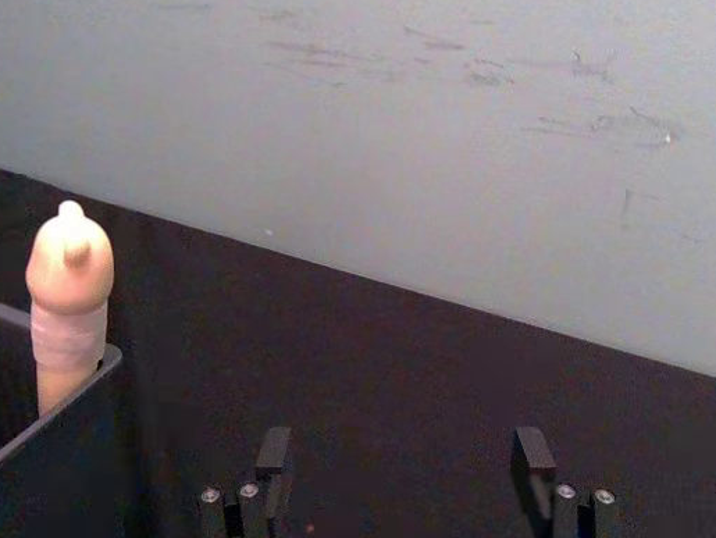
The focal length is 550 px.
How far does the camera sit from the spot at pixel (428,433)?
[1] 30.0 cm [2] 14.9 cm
1

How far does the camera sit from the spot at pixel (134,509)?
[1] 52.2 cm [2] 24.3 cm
2

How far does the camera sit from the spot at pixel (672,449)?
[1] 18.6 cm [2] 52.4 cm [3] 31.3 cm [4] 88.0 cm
3

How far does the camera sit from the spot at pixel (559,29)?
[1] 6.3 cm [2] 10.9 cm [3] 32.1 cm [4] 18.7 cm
3

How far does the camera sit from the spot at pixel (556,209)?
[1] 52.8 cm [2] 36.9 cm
2

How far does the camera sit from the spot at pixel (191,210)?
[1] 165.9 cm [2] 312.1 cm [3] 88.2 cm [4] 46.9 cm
4

